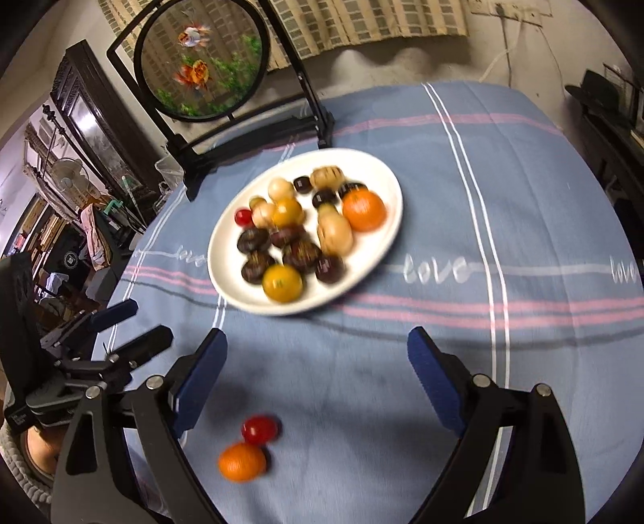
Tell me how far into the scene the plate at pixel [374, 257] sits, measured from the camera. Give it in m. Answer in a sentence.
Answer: Along the camera's viewing axis, the plate at pixel [374, 257] is 0.216 m out.
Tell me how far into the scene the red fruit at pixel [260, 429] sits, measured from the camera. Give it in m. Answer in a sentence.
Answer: Along the camera's viewing axis, the red fruit at pixel [260, 429] is 0.174 m out.
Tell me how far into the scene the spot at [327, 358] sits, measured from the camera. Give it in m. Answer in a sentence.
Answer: Along the camera's viewing axis, the spot at [327, 358] is 0.217 m out.
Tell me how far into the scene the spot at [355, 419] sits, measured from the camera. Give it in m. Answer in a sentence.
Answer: Along the camera's viewing axis, the spot at [355, 419] is 0.175 m out.
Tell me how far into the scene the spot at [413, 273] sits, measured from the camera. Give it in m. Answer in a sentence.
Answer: Along the camera's viewing axis, the spot at [413, 273] is 0.228 m out.
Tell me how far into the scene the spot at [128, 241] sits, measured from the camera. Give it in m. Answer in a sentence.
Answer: Along the camera's viewing axis, the spot at [128, 241] is 2.114 m out.
